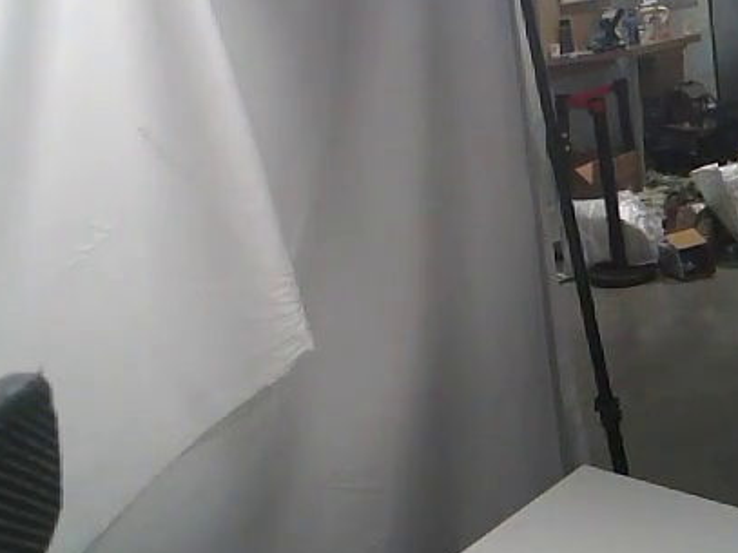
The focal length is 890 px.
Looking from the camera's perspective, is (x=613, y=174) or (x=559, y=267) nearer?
(x=559, y=267)

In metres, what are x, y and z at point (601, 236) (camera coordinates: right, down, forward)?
(0.877, -0.151, 3.332)

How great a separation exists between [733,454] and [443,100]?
150.1 cm

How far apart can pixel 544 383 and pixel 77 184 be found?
0.64 m

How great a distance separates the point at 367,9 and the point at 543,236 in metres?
0.38

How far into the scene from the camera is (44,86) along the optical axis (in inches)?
30.83

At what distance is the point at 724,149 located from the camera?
3.57 m

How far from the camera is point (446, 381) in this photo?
1061 mm

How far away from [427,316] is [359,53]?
307 millimetres

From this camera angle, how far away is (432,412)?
1053mm

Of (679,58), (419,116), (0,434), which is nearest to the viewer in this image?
(0,434)

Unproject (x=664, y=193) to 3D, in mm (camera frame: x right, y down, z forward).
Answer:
(1137, -321, 3379)

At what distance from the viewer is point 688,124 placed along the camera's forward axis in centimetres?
362.2

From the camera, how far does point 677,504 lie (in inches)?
33.94

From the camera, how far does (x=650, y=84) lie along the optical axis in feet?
12.35

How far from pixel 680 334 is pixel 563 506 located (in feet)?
6.85

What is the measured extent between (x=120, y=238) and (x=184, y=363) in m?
0.14

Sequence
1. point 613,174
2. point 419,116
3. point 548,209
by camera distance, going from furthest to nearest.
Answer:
point 613,174, point 548,209, point 419,116

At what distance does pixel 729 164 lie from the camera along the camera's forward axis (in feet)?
10.37

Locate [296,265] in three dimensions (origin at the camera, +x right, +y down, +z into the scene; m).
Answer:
(-0.075, -0.012, 0.932)

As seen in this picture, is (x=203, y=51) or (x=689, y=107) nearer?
(x=203, y=51)

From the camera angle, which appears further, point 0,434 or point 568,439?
point 568,439

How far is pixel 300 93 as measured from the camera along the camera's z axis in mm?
909
